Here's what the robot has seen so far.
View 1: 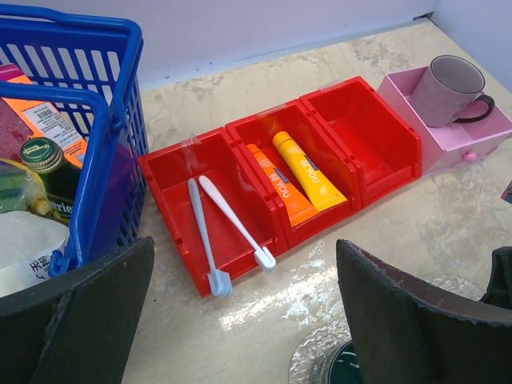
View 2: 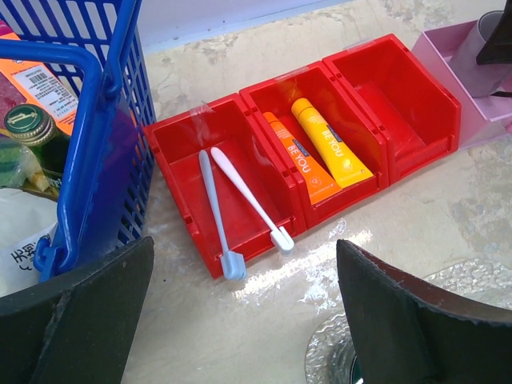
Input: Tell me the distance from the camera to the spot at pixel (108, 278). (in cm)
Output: About 10.2 cm.
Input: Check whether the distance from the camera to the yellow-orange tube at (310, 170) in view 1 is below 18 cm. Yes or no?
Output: No.
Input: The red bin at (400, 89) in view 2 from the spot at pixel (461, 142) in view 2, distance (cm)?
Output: Estimated: 11.3 cm.
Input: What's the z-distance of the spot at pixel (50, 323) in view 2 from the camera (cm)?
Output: Looks like 7.4 cm.
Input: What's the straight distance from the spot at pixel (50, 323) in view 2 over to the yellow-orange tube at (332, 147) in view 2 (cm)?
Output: About 35.7 cm.
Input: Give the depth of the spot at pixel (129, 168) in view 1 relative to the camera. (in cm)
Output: That's 34.3 cm.
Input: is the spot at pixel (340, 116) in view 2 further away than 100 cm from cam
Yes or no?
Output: No.
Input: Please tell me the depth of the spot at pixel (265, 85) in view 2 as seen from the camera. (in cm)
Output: Looks like 39.7 cm.
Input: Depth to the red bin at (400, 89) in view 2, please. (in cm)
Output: The red bin at (400, 89) in view 2 sits about 44.4 cm away.
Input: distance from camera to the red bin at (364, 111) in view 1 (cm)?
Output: 50.1 cm or so.
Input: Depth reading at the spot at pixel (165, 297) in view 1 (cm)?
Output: Estimated at 37.9 cm.
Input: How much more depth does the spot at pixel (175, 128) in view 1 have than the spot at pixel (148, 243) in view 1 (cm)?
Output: Around 36.7 cm, I think.
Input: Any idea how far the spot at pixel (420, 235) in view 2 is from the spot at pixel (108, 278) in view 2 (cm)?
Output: About 39.0 cm.
